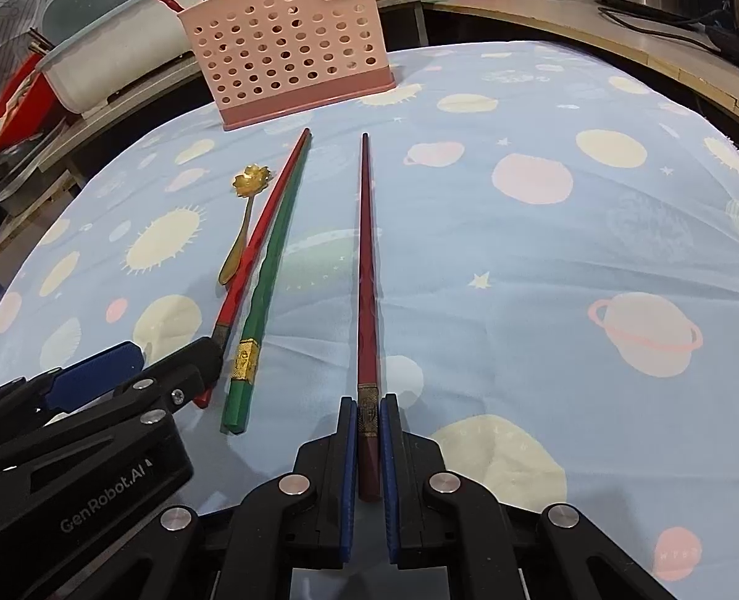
Between point (546, 292) and the dark red chopstick @ (364, 270), the distance is 78mm.
The dark red chopstick @ (364, 270) sits 169mm from the camera.
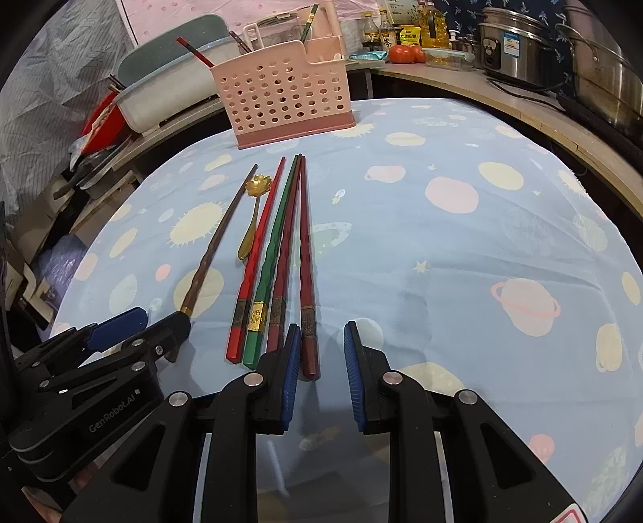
Between point (204, 311) and the dark red chopstick @ (307, 277), the distance is 74mm.
The dark red chopstick @ (307, 277) sits 152mm from the camera.
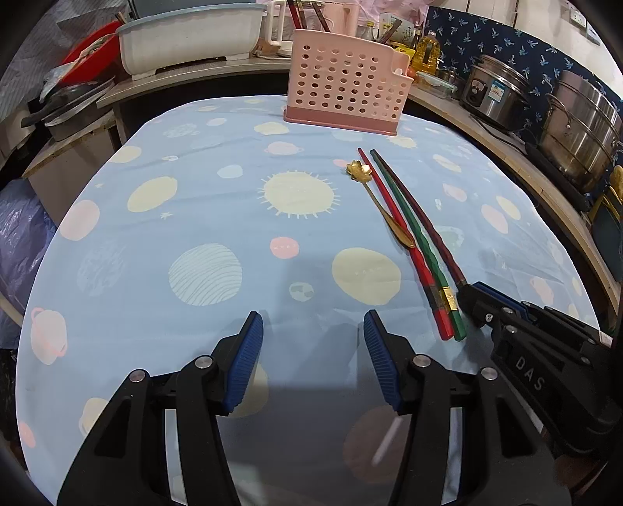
Between point (293, 231) and point (363, 443), the distance is 142mm.
Point (354, 109) sits 302mm from the camera.
